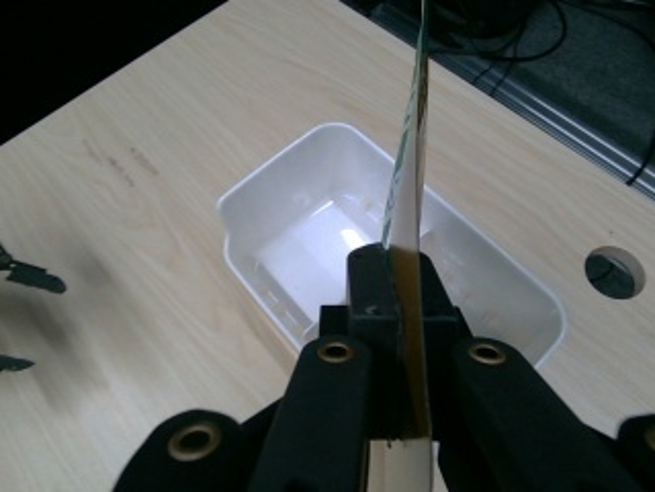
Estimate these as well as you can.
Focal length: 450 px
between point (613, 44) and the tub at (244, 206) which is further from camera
point (613, 44)
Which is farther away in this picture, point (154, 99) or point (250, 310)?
point (154, 99)
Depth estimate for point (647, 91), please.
1253 mm
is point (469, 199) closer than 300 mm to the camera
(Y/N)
N
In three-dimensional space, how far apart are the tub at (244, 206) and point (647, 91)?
1403 mm
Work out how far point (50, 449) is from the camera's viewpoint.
359 mm
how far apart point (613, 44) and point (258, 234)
1474 mm
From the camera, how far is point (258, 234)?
391 mm
